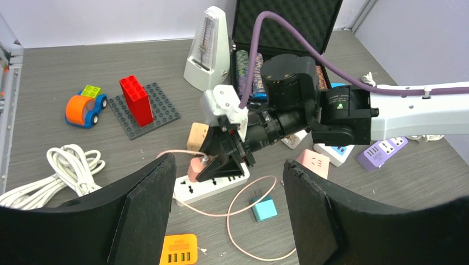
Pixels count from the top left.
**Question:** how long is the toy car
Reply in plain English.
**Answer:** My estimate is 9.8 centimetres.

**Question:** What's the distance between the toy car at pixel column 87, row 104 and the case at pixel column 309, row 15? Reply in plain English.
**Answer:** Just about 63.9 centimetres.

